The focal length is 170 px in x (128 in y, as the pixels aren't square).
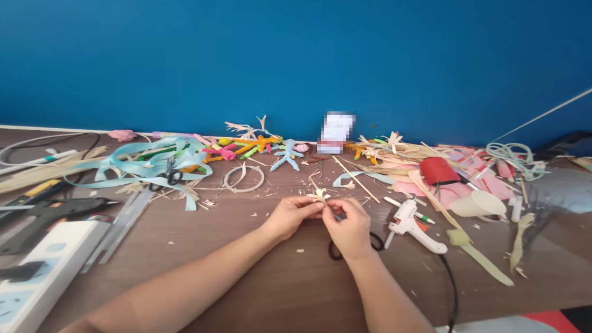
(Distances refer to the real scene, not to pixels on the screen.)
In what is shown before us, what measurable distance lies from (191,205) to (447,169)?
593 mm

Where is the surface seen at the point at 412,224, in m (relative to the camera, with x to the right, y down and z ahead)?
(0.242, 0.160, 0.351)

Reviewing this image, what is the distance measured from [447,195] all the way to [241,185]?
52.5cm

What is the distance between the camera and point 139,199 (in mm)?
361

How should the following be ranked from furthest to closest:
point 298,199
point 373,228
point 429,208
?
point 429,208
point 373,228
point 298,199

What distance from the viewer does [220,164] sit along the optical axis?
0.437m

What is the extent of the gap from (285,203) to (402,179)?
1.092 ft

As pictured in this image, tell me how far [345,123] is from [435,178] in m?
0.293

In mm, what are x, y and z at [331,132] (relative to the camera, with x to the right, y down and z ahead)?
(91, -114, 419)

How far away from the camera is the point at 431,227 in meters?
0.377

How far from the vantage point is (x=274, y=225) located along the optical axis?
289 mm

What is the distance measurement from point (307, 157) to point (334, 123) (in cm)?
14.1

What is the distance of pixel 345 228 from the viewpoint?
27.3 centimetres

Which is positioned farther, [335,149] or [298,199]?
[335,149]

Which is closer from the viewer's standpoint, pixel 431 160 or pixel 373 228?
pixel 373 228

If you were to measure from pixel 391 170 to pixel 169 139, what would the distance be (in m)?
0.566

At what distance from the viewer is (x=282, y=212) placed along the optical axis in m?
0.300

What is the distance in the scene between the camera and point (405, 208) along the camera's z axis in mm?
371

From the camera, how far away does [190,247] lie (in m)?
0.315

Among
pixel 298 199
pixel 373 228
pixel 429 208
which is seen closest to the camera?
pixel 298 199

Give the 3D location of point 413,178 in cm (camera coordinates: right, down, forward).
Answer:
(31.5, 4.3, 44.0)

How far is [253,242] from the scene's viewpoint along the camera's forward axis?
280 mm
